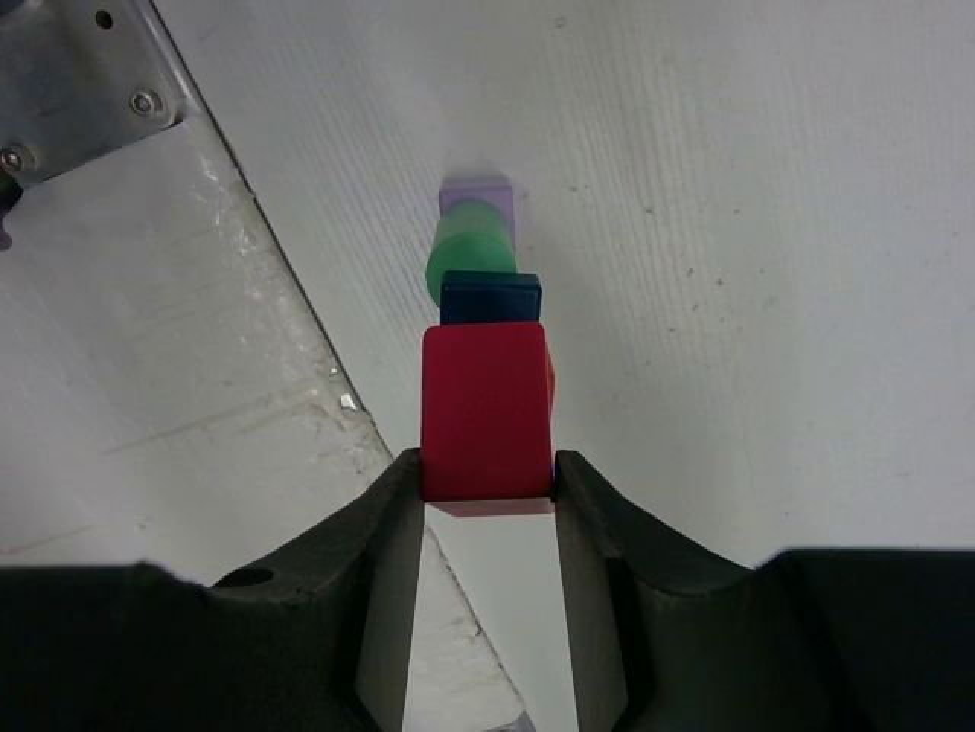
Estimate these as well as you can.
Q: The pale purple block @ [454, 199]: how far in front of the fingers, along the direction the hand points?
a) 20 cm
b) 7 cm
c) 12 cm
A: c
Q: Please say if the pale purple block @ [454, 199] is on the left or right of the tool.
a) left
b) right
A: a
